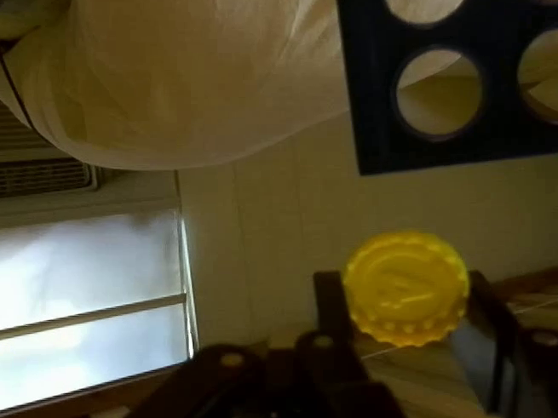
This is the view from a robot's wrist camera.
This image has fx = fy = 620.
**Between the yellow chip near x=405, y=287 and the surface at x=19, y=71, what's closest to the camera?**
yellow chip near x=405, y=287

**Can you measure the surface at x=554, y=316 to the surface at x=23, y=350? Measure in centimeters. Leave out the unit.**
120.9

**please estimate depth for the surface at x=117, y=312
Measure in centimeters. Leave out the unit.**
125.1

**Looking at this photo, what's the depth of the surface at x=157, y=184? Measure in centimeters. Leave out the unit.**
128.0

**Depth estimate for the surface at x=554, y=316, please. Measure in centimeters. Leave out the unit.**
152.2

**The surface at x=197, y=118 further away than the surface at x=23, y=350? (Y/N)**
N

